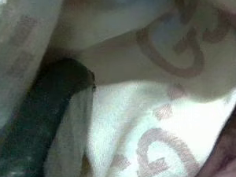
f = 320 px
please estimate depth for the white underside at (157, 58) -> about 10.9 cm
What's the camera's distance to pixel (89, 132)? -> about 9.3 cm
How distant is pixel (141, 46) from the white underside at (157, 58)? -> about 0.7 cm
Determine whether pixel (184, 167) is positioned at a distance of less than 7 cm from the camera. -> no
